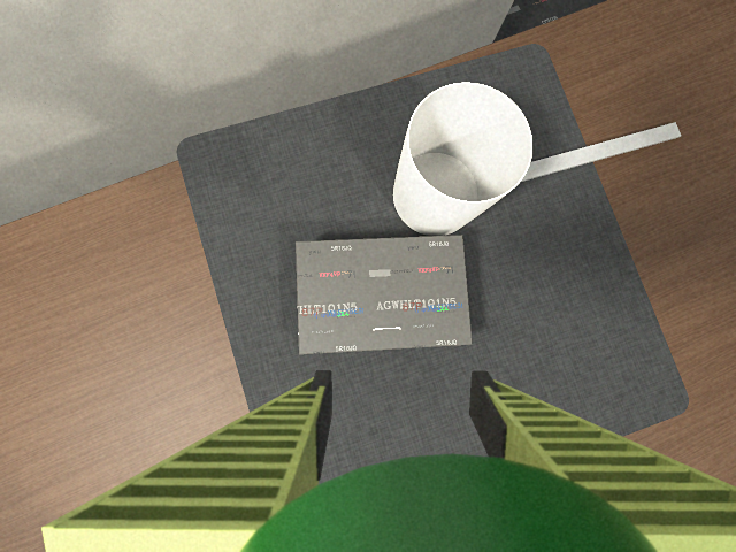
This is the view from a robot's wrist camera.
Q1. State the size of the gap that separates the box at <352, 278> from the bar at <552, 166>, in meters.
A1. 0.091 m.

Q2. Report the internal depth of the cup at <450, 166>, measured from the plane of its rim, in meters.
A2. 0.106 m.

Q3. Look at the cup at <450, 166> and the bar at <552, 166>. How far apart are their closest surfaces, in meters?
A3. 0.038 m.

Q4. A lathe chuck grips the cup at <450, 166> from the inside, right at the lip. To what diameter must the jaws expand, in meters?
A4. 0.088 m.

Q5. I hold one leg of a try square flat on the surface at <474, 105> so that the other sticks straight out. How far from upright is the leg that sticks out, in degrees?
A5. 89°.

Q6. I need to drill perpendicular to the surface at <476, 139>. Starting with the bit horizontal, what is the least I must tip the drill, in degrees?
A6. 2°.

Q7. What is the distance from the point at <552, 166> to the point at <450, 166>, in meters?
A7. 0.107 m.

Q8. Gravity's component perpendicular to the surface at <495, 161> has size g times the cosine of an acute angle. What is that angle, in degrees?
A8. 88°.

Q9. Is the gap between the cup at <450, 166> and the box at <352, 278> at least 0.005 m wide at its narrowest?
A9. Yes.

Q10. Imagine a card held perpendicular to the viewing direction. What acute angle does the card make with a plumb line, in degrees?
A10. 82°.

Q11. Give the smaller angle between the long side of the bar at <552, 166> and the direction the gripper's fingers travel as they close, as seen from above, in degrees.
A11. 17°.

